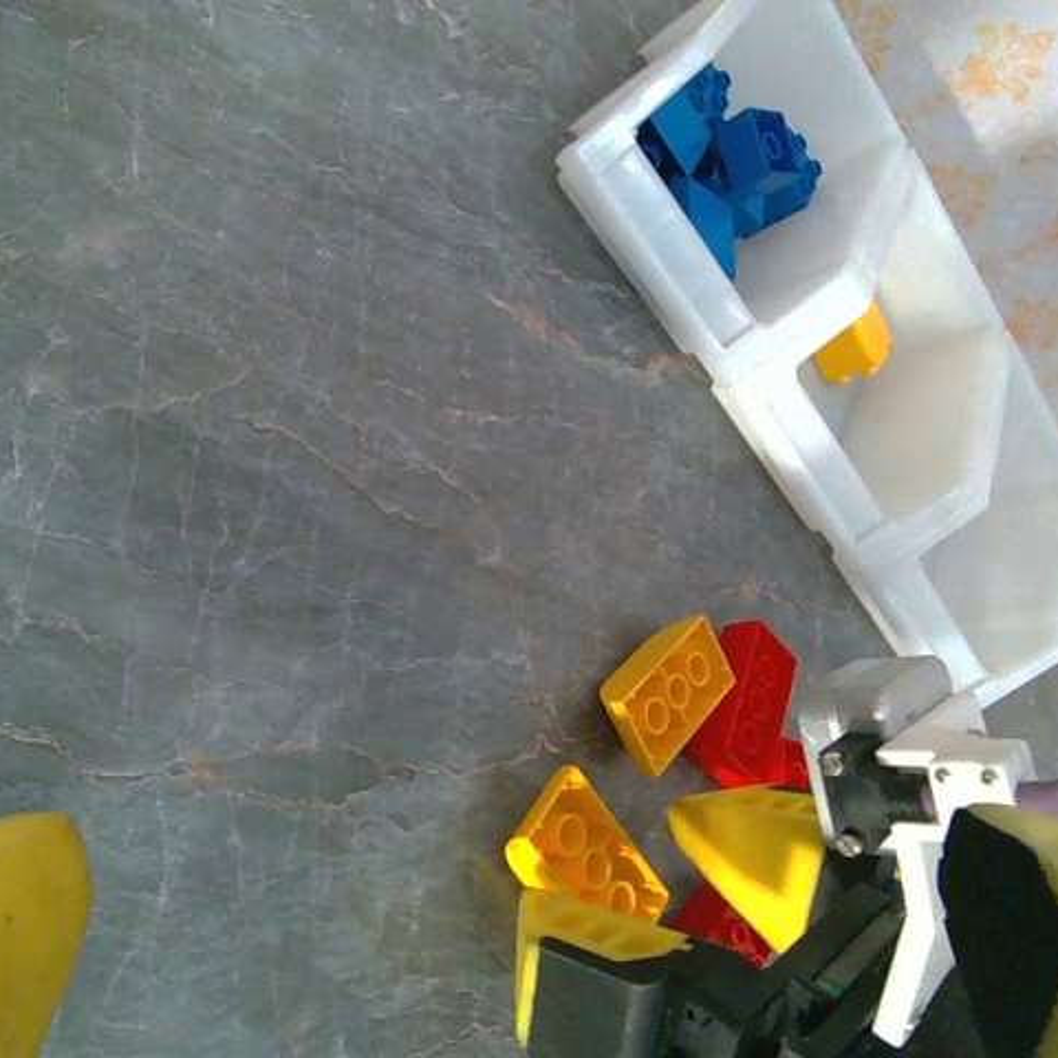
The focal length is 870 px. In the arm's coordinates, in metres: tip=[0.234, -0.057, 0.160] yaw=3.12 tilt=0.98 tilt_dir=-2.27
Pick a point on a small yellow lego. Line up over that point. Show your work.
Small yellow lego: at (664, 693)
Where the gripper would land: (74, 804)
Error right in the image ≈ 0.195 m
Error up in the image ≈ 0.033 m
Image right, in the arm's axes = (cos(yaw), sin(yaw)) = (cos(3.12), sin(3.12)) = (-1.000, 0.022)
Image up, in the arm's axes = (-sin(yaw), cos(yaw)) = (-0.022, -1.000)
Move = error right × image right + error up × image up = 0.195 × (-1.000, 0.022) + 0.033 × (-0.022, -1.000) = (-0.196, -0.029) m
Goal = tip + move = (0.234, -0.057) + (-0.196, -0.029) = (0.038, -0.086) m
Distance to move = √((-0.196)² + (-0.029)²) = 0.198 m
Already lined up (within 0.02 m)? 0.198 ≥ 0.02, so no
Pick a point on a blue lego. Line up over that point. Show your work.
Blue lego: at (708, 210)
Where the gripper would land: (74, 804)
Error right in the image ≈ 0.227 m
Error up in the image ≈ 0.244 m
Image right, in the arm's axes = (cos(yaw), sin(yaw)) = (cos(3.12), sin(3.12)) = (-1.000, 0.022)
Image up, in the arm's axes = (-sin(yaw), cos(yaw)) = (-0.022, -1.000)
Move = error right × image right + error up × image up = 0.227 × (-1.000, 0.022) + 0.244 × (-0.022, -1.000) = (-0.232, -0.239) m
Goal = tip + move = (0.234, -0.057) + (-0.232, -0.239) = (0.002, -0.296) m
Distance to move = √((-0.232)² + (-0.239)²) = 0.333 m
Already lined up (within 0.02 m)? 0.333 ≥ 0.02, so no
